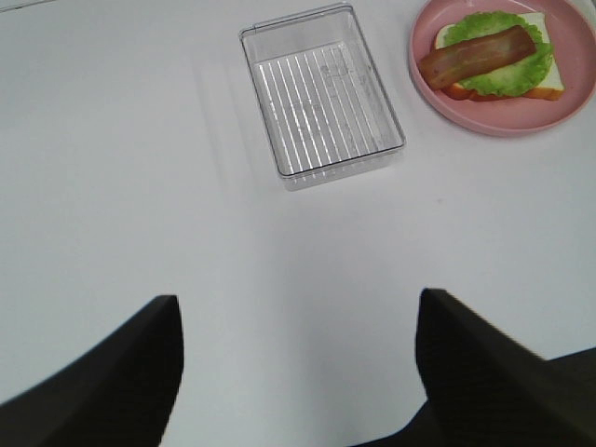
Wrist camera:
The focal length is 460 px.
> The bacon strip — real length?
around 122 millimeters
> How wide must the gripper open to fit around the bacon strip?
around 40 millimeters
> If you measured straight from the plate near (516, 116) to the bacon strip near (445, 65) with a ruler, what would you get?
around 97 millimeters
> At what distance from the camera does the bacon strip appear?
around 506 millimeters
